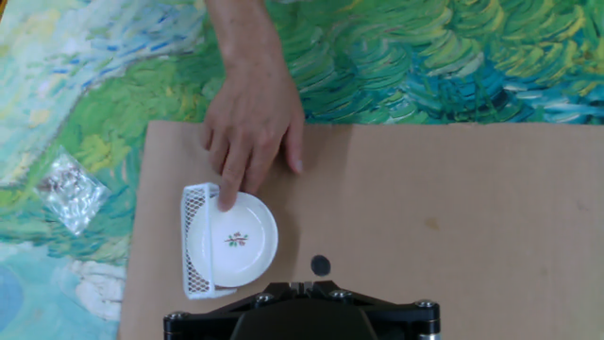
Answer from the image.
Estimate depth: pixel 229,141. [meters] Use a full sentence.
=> Pixel 229,141 sits 0.417 m from the camera.
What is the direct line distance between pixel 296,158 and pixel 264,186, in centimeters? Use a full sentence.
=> The distance from pixel 296,158 to pixel 264,186 is 5.9 cm.
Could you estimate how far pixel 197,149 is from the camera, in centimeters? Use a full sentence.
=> Along the camera's viewing axis, pixel 197,149 is 51.6 cm out.
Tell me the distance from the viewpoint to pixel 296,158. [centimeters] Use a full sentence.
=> The camera is separated from pixel 296,158 by 45.2 cm.
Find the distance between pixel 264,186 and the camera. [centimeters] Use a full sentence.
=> Pixel 264,186 has a depth from the camera of 48.7 cm.
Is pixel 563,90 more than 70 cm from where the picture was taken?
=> no
